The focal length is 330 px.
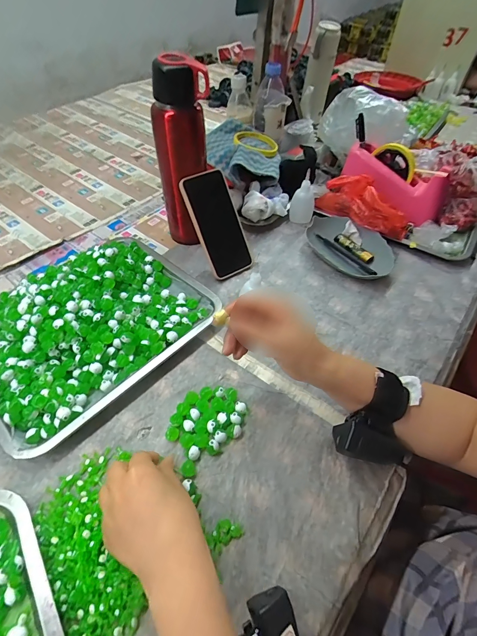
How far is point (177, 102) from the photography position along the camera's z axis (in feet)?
1.447

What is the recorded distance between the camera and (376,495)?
1.111ft

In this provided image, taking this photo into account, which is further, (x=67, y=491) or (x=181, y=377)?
(x=181, y=377)

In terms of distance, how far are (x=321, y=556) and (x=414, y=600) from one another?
0.414 ft

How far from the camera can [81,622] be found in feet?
0.884

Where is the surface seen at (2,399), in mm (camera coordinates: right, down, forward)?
(-271, 94, 374)

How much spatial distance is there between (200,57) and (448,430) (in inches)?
108.12

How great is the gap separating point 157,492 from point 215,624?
95 mm

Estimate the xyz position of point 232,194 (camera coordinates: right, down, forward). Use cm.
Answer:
(-1.2, -23.0, 60.7)

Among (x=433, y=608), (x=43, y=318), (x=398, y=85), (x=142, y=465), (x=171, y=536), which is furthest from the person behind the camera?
(x=398, y=85)

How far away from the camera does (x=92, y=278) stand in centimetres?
46.7

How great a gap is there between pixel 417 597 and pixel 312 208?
582 mm

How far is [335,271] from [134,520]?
44.7cm

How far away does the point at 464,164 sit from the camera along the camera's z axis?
1.965 ft

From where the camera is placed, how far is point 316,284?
1.747ft

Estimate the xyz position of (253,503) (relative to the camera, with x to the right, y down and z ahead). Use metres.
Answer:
(0.016, 0.190, 0.334)

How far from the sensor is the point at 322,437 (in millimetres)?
375

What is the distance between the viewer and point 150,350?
0.424 m

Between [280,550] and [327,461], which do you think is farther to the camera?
[327,461]

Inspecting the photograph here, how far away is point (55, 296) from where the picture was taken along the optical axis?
43.8 cm

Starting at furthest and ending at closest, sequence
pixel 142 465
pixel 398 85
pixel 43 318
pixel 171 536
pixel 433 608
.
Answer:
pixel 398 85, pixel 43 318, pixel 433 608, pixel 142 465, pixel 171 536

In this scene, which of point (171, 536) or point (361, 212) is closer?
point (171, 536)

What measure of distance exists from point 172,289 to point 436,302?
1.363 ft
